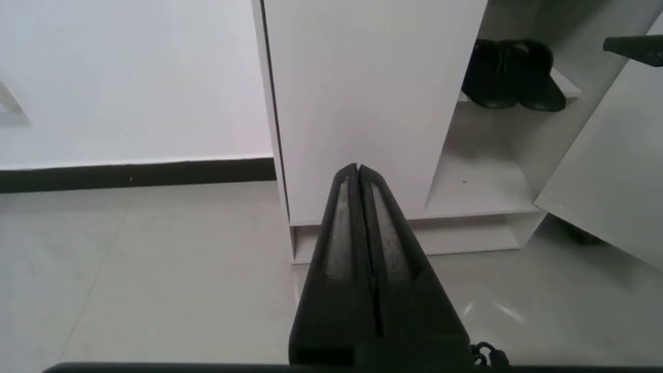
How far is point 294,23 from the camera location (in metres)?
0.302

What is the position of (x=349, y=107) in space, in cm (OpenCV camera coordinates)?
(2.2, -9.1, 36.9)

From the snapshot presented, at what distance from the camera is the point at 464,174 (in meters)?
0.568

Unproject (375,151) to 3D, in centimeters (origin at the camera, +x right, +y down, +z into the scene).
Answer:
(5.7, -4.8, 41.8)

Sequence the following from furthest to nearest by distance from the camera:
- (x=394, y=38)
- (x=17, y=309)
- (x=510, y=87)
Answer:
1. (x=17, y=309)
2. (x=510, y=87)
3. (x=394, y=38)

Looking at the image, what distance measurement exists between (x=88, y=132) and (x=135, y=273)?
27.1 cm

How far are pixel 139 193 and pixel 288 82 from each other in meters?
0.506

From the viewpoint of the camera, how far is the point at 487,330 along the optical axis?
527mm

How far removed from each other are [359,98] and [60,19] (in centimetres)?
46.5

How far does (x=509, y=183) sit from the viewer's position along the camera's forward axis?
1.810 feet

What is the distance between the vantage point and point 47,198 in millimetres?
682

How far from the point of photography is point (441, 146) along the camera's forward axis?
42.3 cm

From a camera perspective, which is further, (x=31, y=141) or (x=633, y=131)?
(x=31, y=141)

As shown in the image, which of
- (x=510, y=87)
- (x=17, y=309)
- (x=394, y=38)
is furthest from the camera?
(x=17, y=309)

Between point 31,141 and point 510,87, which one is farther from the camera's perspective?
point 31,141

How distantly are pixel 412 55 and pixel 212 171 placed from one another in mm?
483

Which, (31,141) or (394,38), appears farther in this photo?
(31,141)

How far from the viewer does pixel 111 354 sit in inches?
19.57

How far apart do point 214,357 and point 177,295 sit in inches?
4.92

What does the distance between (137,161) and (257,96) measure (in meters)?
0.282

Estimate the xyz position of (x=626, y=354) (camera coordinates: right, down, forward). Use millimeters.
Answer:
(445, 246, 503)

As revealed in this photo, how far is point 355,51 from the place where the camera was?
326mm

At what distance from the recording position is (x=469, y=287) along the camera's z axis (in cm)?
57.3
